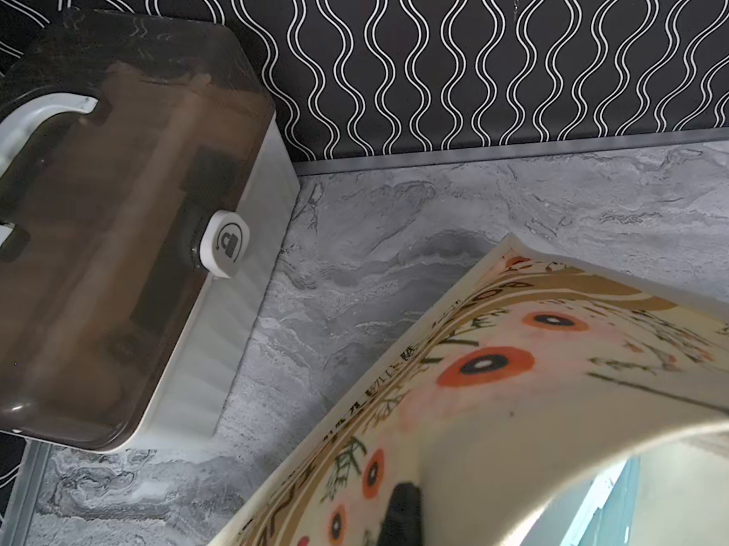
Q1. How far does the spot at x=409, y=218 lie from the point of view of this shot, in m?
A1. It's 0.527 meters away.

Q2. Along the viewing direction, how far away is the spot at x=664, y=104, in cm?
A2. It's about 49.3 centimeters away.

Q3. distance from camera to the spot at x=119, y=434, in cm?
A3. It's about 32.7 centimeters away.

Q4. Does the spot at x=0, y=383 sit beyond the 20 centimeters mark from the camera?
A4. yes

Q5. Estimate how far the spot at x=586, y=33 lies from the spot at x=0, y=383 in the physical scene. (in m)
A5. It comes to 0.561 meters.

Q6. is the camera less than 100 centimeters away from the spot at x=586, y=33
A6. yes

